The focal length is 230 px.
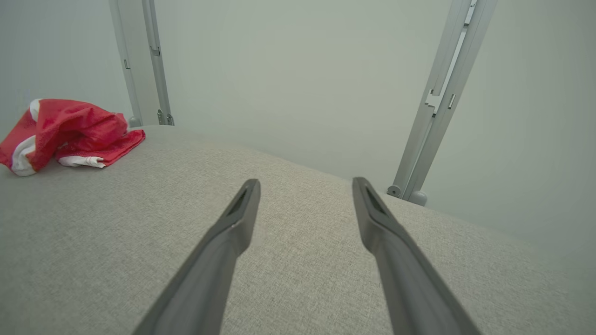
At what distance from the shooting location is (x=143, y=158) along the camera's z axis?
0.390 metres

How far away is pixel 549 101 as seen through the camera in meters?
0.429

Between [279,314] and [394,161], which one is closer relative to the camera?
[279,314]

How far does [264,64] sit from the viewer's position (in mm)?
704

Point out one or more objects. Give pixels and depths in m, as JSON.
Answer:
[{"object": "garment", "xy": [70, 133], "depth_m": 0.351}]

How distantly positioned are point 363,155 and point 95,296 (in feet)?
2.005

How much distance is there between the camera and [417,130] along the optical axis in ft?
1.871

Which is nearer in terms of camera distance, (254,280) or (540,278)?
(254,280)

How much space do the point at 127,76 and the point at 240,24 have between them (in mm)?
488

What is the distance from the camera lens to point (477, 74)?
0.476m

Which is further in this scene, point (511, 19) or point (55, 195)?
point (511, 19)

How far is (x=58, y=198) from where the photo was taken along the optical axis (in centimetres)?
28.3

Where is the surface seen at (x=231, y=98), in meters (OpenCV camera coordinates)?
(-0.236, -0.242, 0.818)

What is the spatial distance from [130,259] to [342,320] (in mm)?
203

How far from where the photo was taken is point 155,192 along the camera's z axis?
306mm

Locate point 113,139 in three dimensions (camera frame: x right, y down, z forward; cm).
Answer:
(-31.9, -4.7, 39.1)

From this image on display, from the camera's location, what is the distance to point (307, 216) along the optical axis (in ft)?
0.961

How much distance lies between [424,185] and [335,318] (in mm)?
540
